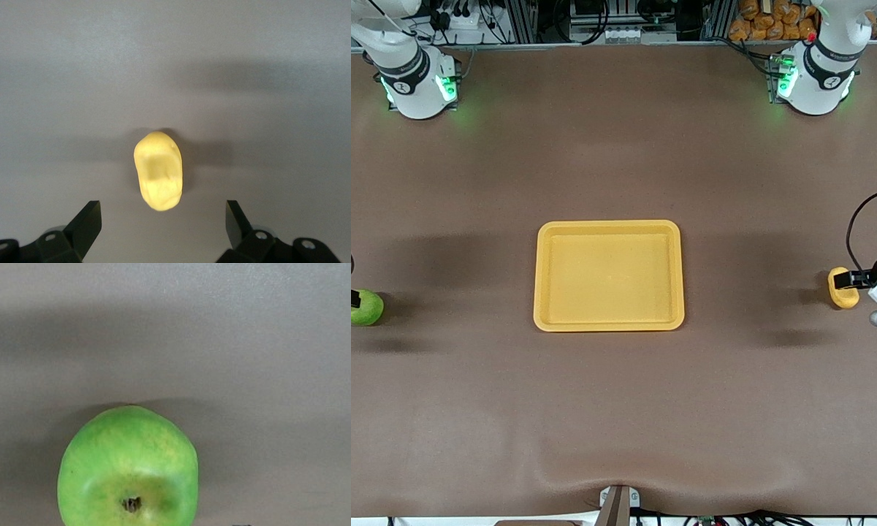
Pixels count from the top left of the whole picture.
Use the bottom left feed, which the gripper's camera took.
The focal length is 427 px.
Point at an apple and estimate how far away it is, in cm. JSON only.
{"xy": [129, 481], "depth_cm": 20.9}
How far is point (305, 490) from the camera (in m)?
0.269
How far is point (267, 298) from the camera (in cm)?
24.4
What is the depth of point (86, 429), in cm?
23.4
